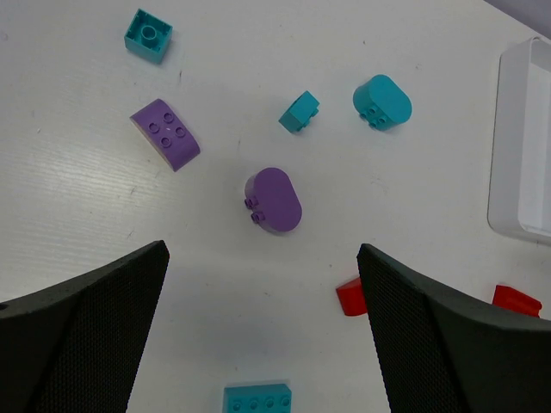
- To centre the purple brick @ (x=157, y=122) in the frame, would a left or right pan of the camera help?
- left
- After flipping this image so top swaps with bottom, is the teal brick @ (x=148, y=34) on the left or right?
- left
- Scanning upward from the bottom edge of the image, which of the purple brick @ (x=157, y=122) or the teal brick @ (x=148, y=34) do you hit last?
- the teal brick
